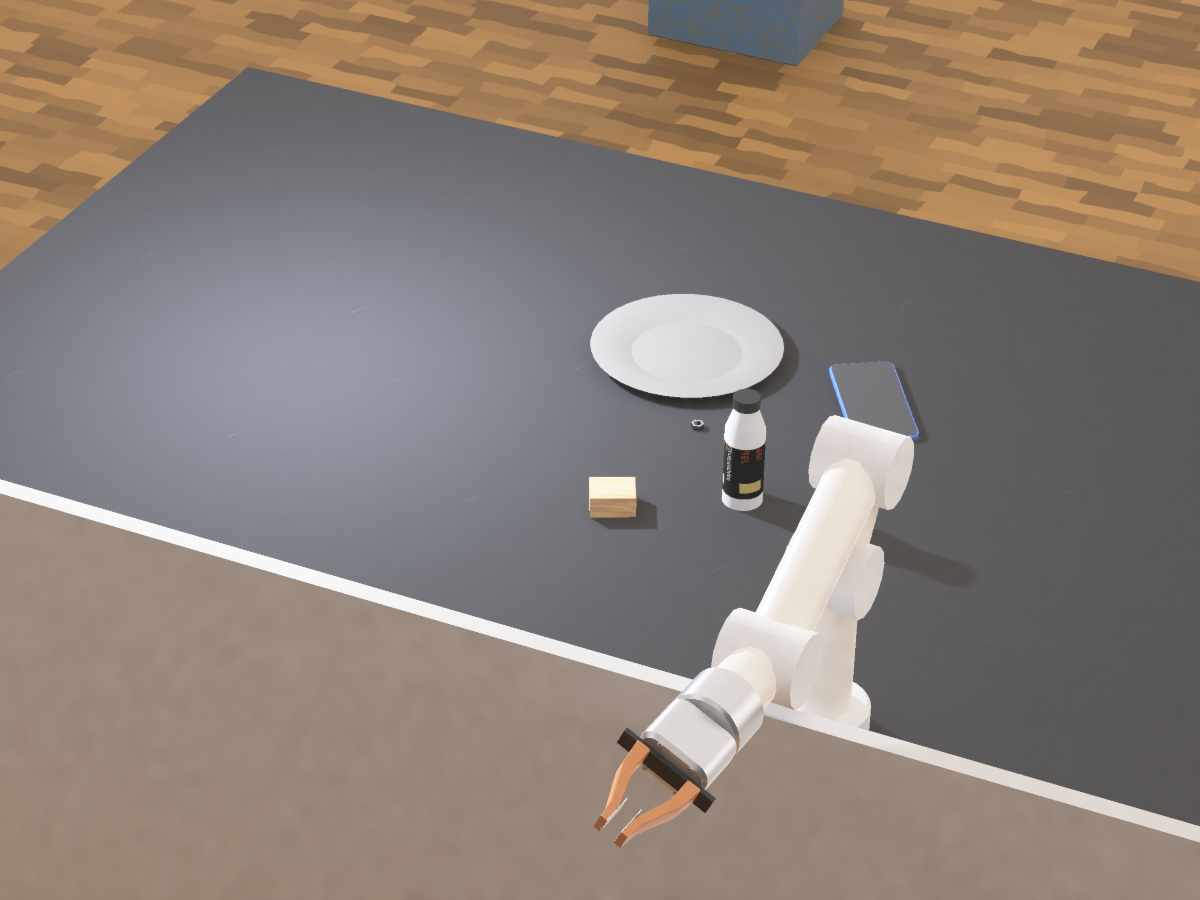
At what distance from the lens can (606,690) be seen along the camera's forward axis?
8.898ft

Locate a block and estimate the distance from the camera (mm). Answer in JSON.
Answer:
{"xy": [612, 497], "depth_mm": 3183}

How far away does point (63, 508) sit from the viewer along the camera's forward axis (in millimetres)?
2900

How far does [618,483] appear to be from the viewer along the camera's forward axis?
3.205 meters

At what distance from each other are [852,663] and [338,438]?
2.462 feet

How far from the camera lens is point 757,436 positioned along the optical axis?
315.9cm

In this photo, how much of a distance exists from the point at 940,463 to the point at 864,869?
2.346 feet

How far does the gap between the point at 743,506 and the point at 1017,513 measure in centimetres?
30.0

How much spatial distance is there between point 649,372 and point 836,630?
0.700 metres

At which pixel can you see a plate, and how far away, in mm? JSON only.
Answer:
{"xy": [687, 345], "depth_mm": 3480}

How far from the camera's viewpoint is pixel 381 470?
10.719ft

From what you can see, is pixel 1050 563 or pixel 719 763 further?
pixel 1050 563

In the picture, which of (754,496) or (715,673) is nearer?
(715,673)

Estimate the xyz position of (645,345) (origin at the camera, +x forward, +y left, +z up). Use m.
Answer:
(3.479, -0.054, 0.124)

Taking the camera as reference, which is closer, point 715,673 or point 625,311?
point 715,673

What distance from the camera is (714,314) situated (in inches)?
138.87

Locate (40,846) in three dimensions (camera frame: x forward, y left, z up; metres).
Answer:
(3.189, 0.608, -0.431)

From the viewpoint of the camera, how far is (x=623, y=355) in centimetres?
345.3

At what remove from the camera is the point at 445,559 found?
3.131 metres
